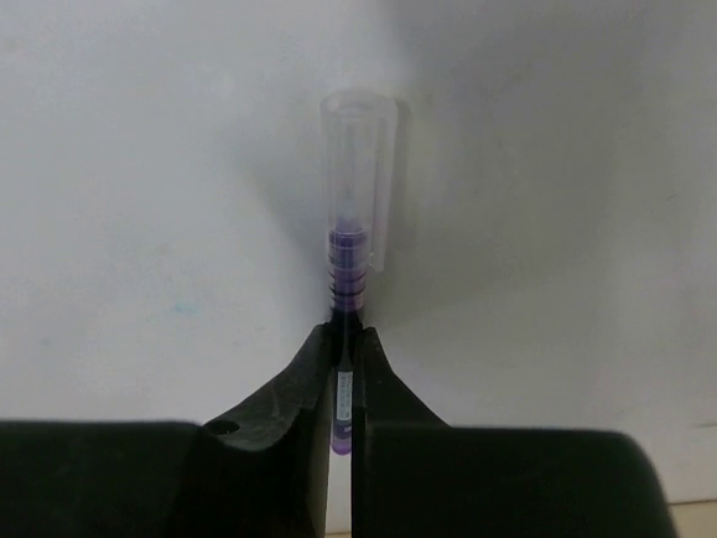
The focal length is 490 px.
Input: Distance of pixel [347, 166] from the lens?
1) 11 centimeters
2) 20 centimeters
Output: 1)
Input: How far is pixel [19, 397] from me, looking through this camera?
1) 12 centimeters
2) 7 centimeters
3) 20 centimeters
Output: 3)
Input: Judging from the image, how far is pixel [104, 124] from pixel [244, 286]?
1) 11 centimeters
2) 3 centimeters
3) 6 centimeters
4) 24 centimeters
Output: 3)
